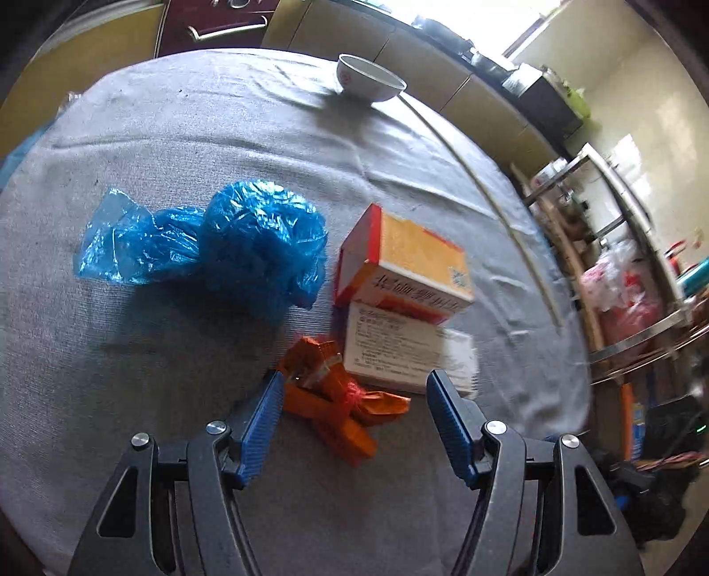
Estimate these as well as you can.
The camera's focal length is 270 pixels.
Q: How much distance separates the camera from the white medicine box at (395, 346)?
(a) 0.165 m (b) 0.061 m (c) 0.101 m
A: a
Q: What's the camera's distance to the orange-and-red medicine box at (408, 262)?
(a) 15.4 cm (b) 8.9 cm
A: a
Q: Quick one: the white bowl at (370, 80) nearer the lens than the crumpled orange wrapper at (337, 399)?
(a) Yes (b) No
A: b
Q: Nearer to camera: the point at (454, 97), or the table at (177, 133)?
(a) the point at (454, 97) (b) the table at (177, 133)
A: b
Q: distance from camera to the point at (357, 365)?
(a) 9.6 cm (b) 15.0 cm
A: b
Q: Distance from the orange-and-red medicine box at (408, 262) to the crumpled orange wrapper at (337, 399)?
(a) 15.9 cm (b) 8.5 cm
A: b
